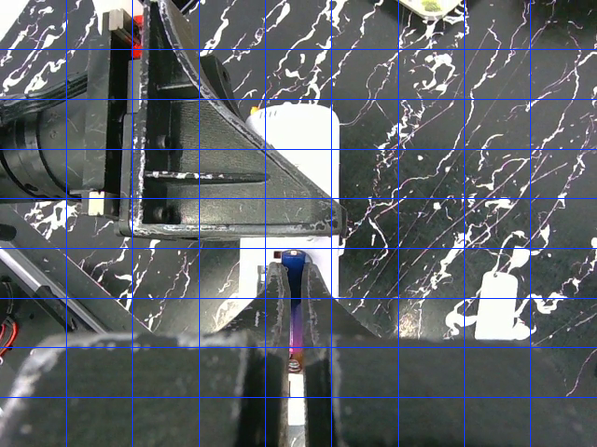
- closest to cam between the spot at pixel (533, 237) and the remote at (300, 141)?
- The remote at (300, 141).
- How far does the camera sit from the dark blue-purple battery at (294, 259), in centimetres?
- About 14.9 cm.
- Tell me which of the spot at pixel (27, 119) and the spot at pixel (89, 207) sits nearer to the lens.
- The spot at pixel (89, 207).
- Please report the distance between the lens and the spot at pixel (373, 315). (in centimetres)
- About 32.5 cm.
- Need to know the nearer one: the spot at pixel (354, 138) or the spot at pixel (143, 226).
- The spot at pixel (143, 226).
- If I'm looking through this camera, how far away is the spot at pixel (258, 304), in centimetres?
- About 10.0 cm.
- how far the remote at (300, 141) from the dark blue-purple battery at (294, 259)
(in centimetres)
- About 5.2 cm.
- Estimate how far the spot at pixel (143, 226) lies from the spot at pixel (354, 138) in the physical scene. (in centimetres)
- About 26.1 cm.
